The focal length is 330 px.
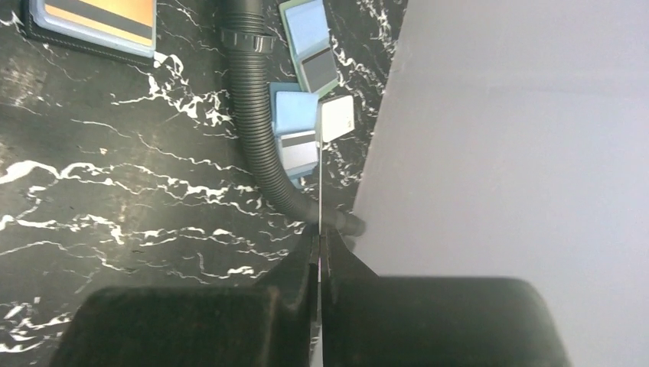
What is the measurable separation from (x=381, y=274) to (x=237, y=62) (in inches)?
20.49

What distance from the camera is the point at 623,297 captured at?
512 mm

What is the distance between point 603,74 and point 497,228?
0.326 meters

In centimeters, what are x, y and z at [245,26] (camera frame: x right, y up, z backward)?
(-9.3, 18.7, -38.3)

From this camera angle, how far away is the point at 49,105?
289 mm

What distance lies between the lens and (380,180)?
0.762m

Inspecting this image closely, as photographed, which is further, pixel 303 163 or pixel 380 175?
pixel 380 175

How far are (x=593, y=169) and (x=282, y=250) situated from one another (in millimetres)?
556

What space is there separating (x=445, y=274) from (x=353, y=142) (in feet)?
1.077

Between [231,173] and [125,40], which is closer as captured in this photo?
[125,40]

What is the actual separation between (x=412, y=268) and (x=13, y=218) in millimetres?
623

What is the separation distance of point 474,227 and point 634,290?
246 mm

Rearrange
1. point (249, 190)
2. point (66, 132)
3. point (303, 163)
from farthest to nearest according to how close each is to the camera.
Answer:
point (303, 163) > point (249, 190) > point (66, 132)

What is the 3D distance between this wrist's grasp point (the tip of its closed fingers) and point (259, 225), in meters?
0.398

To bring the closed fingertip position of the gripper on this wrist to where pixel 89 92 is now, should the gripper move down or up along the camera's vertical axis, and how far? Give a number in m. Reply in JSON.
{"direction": "up", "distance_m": 0.109}

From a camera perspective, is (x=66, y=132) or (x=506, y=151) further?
(x=506, y=151)

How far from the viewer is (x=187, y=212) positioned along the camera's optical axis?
42.2cm

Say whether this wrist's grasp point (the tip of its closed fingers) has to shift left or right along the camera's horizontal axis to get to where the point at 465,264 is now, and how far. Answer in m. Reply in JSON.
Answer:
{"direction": "right", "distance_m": 0.273}

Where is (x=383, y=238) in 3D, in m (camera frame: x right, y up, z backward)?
(0.130, -0.115, -0.734)

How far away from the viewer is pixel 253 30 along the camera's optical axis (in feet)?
1.276

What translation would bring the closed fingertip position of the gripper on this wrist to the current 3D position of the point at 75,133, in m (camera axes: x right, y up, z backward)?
(-0.233, 0.069, -0.159)

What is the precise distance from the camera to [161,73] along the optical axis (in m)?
0.363

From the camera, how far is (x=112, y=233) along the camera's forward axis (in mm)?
351

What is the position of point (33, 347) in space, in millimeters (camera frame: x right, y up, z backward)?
(-278, -153, -313)

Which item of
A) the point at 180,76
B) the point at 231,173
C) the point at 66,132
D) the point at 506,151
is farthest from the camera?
the point at 506,151

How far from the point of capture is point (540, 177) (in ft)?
1.969

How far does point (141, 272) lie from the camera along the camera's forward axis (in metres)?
0.386
